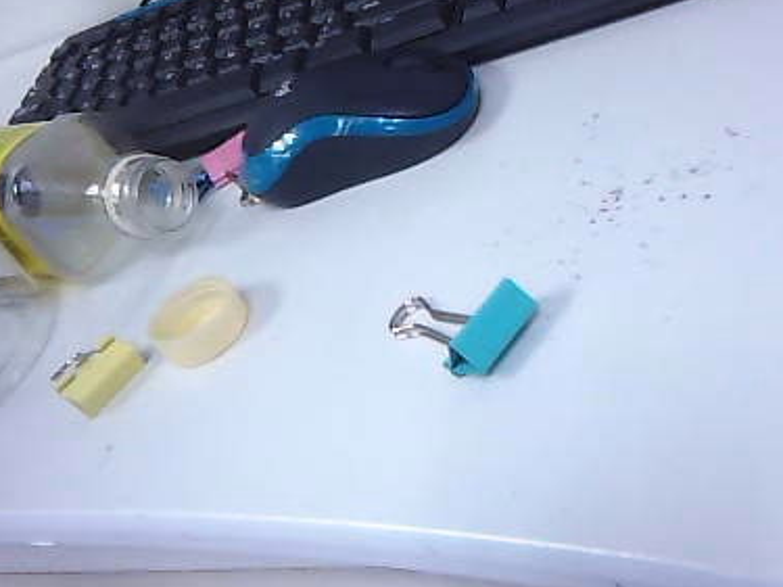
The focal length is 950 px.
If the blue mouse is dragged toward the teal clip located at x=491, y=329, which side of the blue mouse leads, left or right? Right.
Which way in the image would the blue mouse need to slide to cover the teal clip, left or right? Right.
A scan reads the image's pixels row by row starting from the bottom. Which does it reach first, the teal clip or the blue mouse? The teal clip.
